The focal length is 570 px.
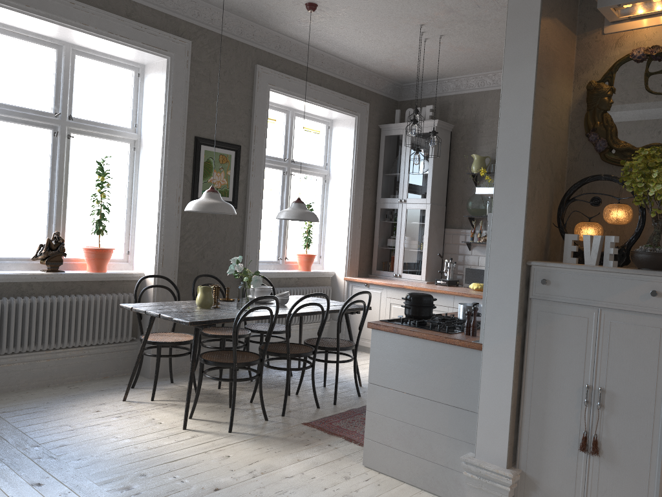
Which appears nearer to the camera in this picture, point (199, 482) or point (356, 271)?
point (199, 482)

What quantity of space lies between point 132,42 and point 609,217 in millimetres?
3911

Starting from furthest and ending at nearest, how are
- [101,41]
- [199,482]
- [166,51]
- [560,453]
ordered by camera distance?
[166,51] → [101,41] → [199,482] → [560,453]

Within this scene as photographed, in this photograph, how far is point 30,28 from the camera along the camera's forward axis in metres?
4.37

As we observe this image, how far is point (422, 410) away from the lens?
3.13 metres

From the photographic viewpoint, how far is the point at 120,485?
294 cm

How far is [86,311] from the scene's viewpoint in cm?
466

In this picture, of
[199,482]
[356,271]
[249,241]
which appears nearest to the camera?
[199,482]

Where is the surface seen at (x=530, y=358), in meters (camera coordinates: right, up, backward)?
(0.83, -0.52, -2.73)

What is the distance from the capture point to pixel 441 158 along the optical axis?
6.77 m

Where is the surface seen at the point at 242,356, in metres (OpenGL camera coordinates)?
(-0.81, -0.77, -4.09)

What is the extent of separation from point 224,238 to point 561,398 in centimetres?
372

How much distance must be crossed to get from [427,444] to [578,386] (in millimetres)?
917

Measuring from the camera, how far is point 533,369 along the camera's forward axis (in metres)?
2.72

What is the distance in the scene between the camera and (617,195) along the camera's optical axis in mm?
2890

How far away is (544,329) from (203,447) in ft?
7.10

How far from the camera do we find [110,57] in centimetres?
493

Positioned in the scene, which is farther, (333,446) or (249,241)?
(249,241)

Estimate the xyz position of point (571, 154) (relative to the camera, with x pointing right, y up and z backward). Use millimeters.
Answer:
(1149, 500, -3045)

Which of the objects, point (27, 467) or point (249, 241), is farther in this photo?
point (249, 241)

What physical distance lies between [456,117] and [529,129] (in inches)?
171

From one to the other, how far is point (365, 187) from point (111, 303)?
337cm

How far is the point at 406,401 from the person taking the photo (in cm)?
319
